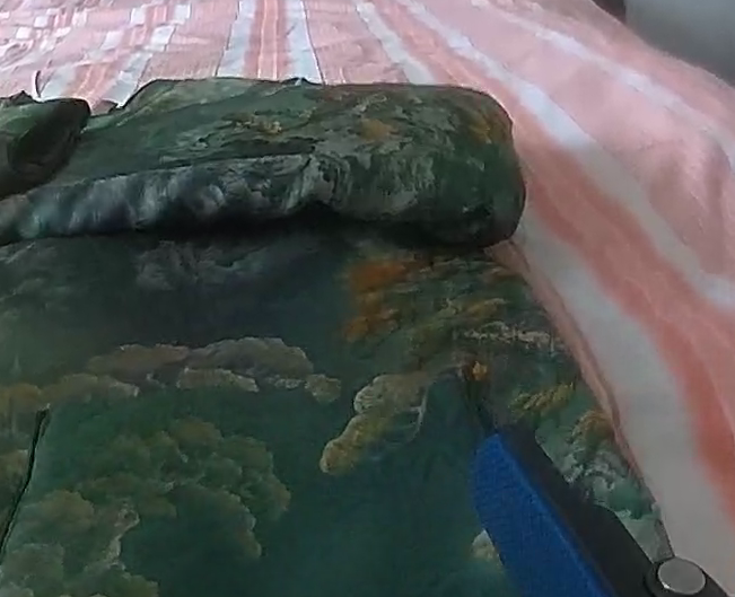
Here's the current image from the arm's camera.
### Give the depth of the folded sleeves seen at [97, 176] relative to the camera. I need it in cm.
31.8cm.

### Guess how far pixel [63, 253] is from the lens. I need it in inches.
11.5in.

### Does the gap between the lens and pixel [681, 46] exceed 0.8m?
Yep.

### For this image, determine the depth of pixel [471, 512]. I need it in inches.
6.9in.

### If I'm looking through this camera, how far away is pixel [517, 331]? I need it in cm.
24.2cm.

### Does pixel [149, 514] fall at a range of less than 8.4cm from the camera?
Nope.

